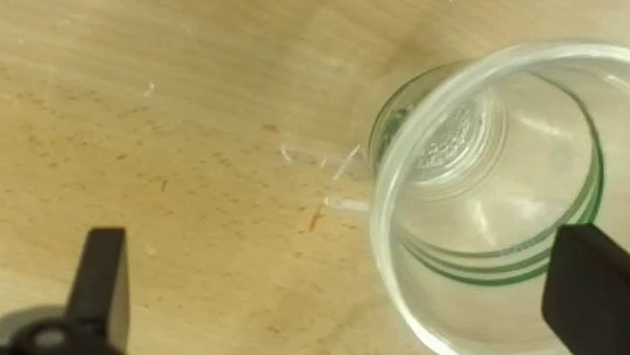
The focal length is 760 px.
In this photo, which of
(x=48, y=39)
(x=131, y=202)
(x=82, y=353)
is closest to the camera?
(x=82, y=353)

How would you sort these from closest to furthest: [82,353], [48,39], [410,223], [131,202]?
1. [82,353]
2. [48,39]
3. [131,202]
4. [410,223]

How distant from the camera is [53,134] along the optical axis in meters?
0.30

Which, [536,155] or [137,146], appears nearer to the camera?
[137,146]

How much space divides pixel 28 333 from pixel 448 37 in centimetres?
24.6

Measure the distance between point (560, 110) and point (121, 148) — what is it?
18.4 cm

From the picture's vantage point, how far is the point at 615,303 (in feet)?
0.47

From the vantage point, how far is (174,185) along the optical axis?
31.7 centimetres

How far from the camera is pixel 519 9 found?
0.32 meters

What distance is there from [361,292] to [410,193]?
0.05m

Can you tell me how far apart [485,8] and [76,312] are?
24.4 cm

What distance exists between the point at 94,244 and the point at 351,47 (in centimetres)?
19.3

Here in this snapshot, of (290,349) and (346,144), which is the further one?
(290,349)

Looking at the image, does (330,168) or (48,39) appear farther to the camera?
(330,168)

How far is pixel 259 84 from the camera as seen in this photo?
12.27 inches

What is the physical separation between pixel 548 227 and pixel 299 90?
0.407 ft

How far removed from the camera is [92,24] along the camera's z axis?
294 mm

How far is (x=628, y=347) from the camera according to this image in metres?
0.14

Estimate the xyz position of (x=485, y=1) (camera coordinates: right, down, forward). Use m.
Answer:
(0.066, -0.069, 0.319)

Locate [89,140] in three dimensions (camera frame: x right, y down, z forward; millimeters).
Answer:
(-92, -15, 306)

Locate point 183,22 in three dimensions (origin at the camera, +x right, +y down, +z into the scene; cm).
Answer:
(-5.2, -6.1, 30.0)

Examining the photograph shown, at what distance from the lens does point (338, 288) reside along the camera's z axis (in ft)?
1.13

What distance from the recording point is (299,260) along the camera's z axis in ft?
1.10
